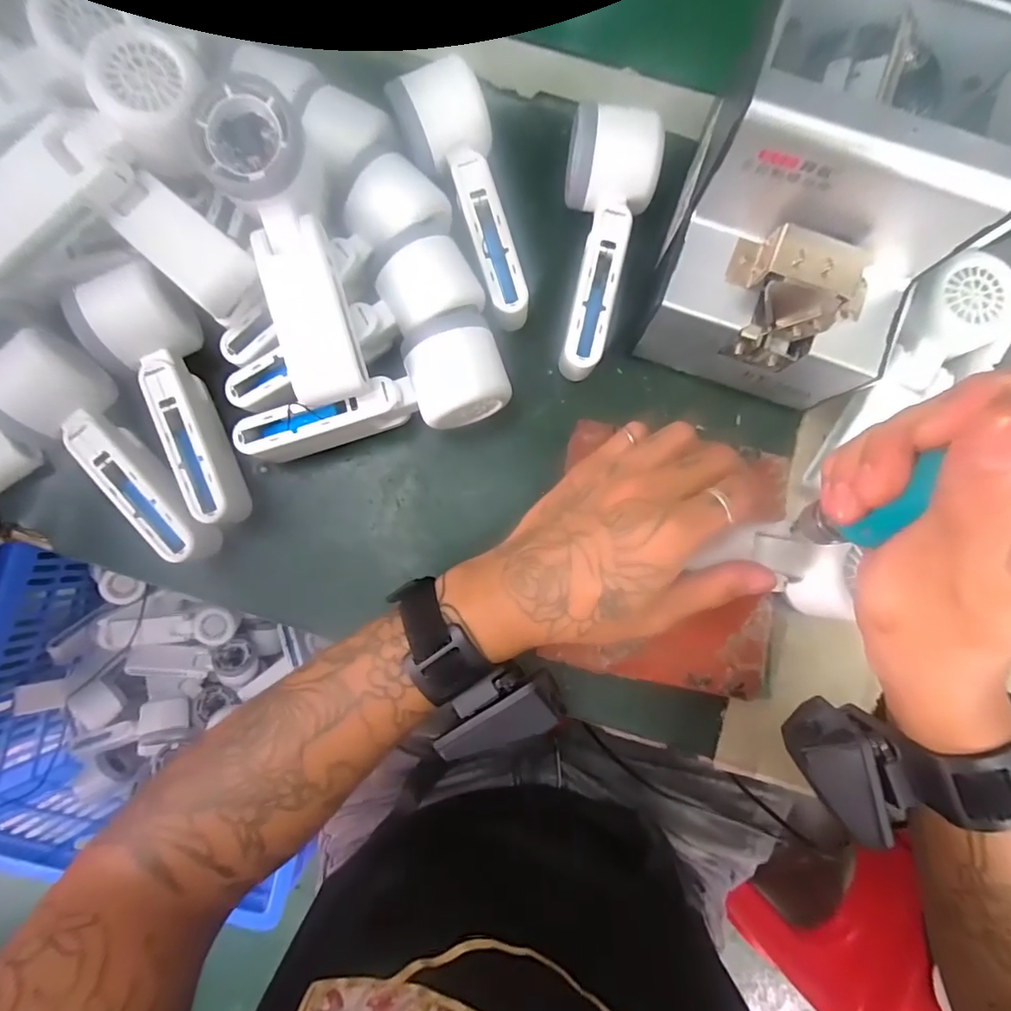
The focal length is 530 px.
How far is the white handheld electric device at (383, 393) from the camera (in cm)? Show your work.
Opposite edges: (242, 453), (500, 358)
Actual size ≈ 17.3 cm
Apparent size = √((500 - 242)² + (453 - 358)²) = 275 px
Depth = focal length · actual size / apparent size = 530 · 17.3 / 275 = 33.3 cm
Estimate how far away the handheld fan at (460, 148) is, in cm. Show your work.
Opposite edges: (420, 66), (524, 325)
Actual size ≈ 17.6 cm
Apparent size = √((524 - 420)² + (325 - 66)²) = 279 px
Depth = focal length · actual size / apparent size = 530 · 17.6 / 279 = 33.4 cm
